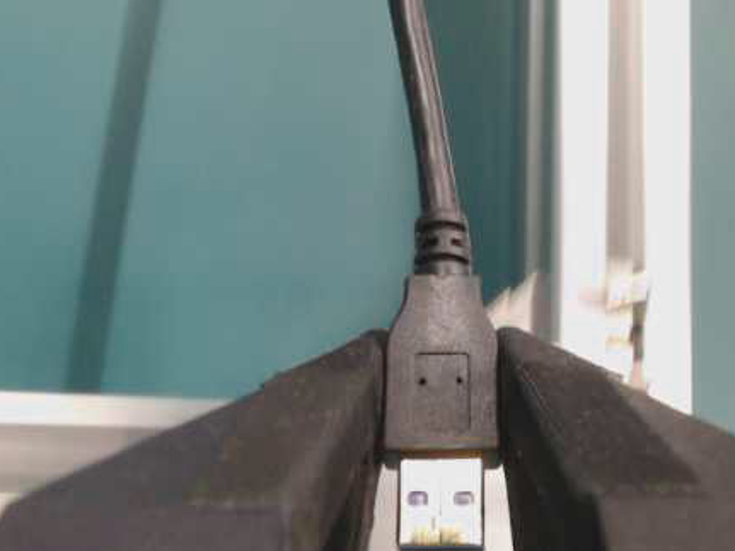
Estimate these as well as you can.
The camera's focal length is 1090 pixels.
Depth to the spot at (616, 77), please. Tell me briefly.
Roughly 23.2 cm.
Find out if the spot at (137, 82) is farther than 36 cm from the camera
no
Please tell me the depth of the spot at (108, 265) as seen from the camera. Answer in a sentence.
It's 22.9 cm away.
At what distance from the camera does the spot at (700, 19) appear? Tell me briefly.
26.2 cm from the camera.
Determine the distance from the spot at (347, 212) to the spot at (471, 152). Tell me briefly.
Around 3.2 cm.
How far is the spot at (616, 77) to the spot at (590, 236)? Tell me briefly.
Estimated: 3.7 cm.
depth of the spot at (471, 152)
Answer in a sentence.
The camera is 24.5 cm from the spot at (471, 152).
